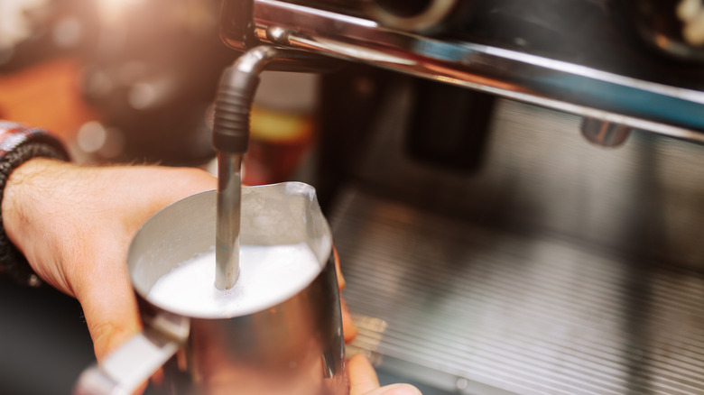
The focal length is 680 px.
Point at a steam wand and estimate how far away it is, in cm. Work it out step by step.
Pixel: (238, 142)
Edge pixels: (215, 285), (264, 45)
Size in pixels = √((264 − 215)² + (285 − 45)²) = 245 px
Actual size ≈ 10.4 cm
Distance = focal length × actual size ÷ size in pixels = 680 × 10.4 ÷ 245 = 28.9 cm
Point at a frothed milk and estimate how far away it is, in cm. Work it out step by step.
Pixel: (248, 289)
Edge pixels: (149, 298), (319, 264)
Size in pixels = √((319 − 149)² + (298 − 264)²) = 173 px
Actual size ≈ 8.7 cm
Distance = focal length × actual size ÷ size in pixels = 680 × 8.7 ÷ 173 = 34.2 cm
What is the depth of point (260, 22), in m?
0.359
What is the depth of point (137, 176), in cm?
44.4
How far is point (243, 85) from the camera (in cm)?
27.7
